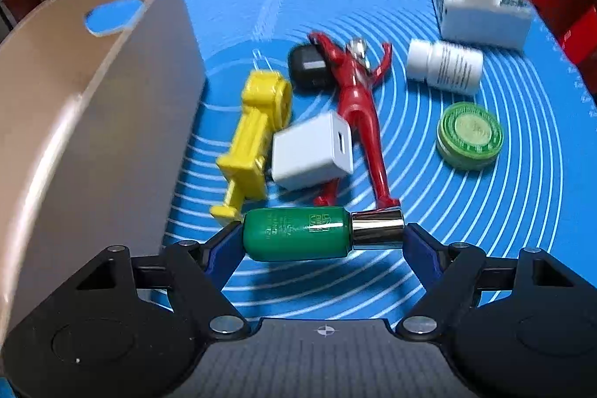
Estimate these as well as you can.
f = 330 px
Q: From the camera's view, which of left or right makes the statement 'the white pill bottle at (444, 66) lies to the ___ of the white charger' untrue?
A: Left.
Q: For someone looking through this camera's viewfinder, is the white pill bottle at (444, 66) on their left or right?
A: Right.
